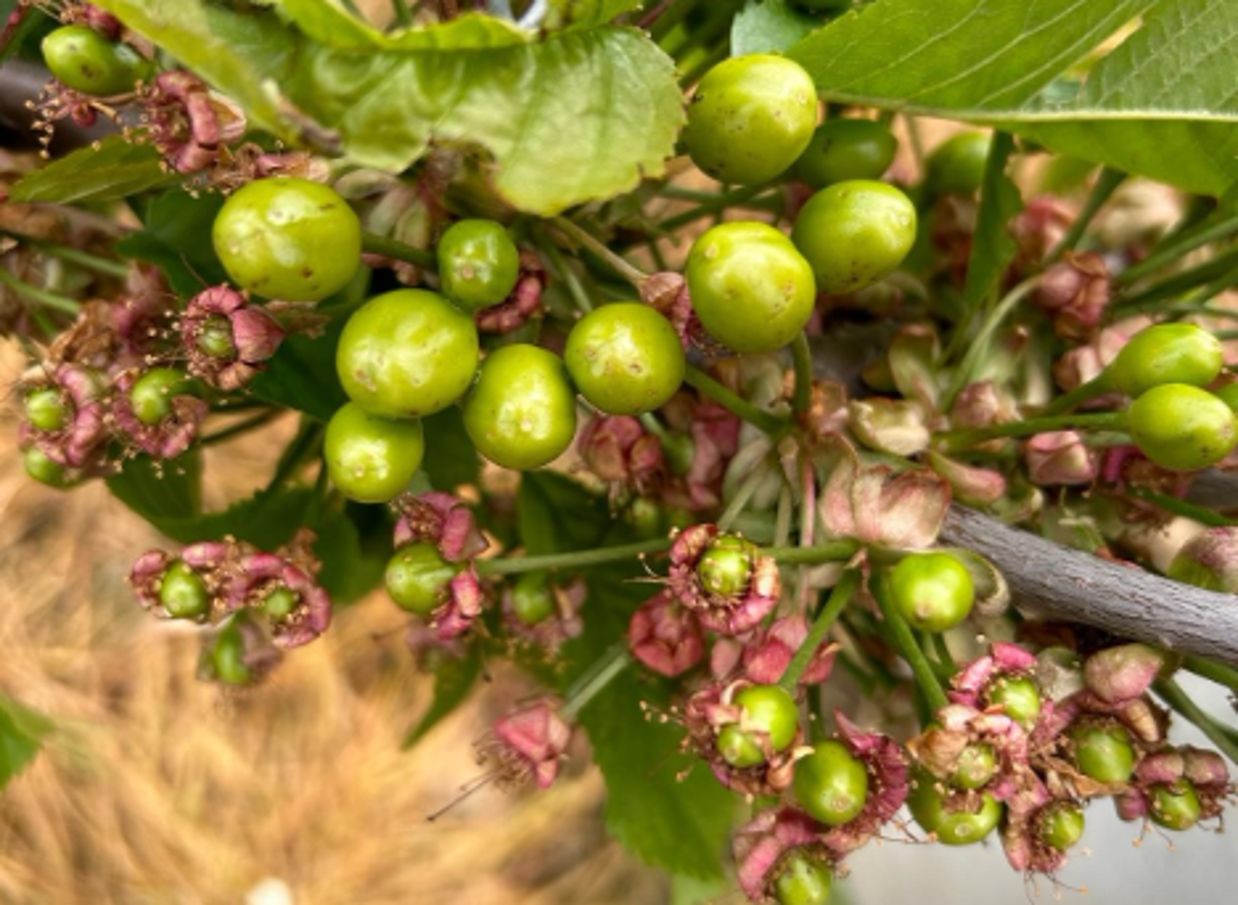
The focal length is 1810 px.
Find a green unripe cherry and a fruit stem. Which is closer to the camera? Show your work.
Green unripe cherry: pixel (289, 239), depth ~ 12.7 cm
Fruit stem: pixel (1027, 430), depth ~ 15.0 cm
Depths: 12.7 < 15.0
Closer to the camera: green unripe cherry
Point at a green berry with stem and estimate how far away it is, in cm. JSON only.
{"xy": [408, 353], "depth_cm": 13.1}
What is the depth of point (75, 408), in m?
0.158
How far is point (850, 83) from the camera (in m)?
0.148
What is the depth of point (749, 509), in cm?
15.7
